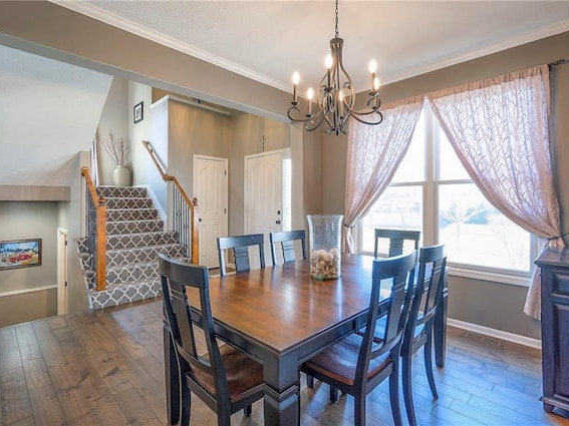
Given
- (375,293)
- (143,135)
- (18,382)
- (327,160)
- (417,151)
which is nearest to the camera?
(375,293)

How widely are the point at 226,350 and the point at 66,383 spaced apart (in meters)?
1.37

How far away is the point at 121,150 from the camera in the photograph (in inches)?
261

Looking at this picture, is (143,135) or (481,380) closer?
(481,380)

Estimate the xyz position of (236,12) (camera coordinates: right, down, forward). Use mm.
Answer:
(-368, -1535, 2307)

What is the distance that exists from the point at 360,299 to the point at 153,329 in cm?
235

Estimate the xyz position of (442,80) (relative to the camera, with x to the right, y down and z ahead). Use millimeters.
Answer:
(1635, -1373, 3130)

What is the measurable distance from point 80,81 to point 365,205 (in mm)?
3497

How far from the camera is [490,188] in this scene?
2780mm

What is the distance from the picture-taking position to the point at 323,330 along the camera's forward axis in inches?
51.3

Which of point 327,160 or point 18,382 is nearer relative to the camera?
point 18,382

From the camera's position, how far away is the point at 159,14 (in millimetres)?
2331

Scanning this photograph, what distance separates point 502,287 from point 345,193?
188cm

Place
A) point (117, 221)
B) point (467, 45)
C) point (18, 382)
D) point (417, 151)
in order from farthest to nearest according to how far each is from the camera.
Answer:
point (117, 221)
point (417, 151)
point (467, 45)
point (18, 382)

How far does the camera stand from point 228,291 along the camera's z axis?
1.81 metres

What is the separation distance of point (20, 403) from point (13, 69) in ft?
9.57

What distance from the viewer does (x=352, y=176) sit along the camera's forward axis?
3740 millimetres

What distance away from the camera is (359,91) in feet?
12.6

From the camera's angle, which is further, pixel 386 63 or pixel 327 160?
pixel 327 160

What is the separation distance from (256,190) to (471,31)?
3.77 m

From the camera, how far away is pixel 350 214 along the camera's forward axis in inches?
147

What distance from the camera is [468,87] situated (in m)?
2.92

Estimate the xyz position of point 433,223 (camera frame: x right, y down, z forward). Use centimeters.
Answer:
(161, 11, 326)
